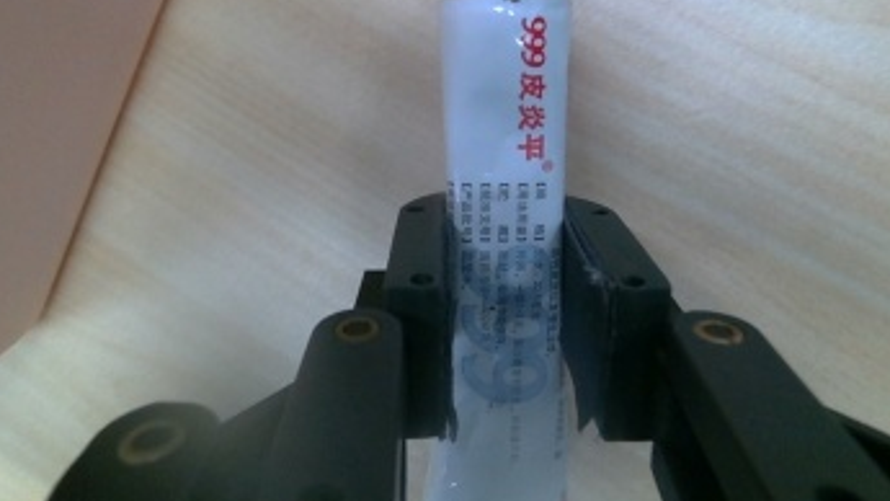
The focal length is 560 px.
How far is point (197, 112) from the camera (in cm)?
12.9
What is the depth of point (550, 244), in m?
0.09
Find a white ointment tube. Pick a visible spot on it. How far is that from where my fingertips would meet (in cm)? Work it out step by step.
Where the fingertips would meet: pixel (497, 241), depth ≈ 11.2 cm
White ointment tube: pixel (501, 120), depth ≈ 8.4 cm
Forward = object depth - fingertip depth = 8.4 - 11.2 = -2.8 cm
Right of the fingertips ≈ -0.2 cm
Down from the fingertips ≈ -2.0 cm
Distance = √(forward² + right² + down²) = √((-2.8)² + (-0.2)² + (-2.0)²) = 3.4 cm
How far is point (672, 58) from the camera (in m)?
0.11
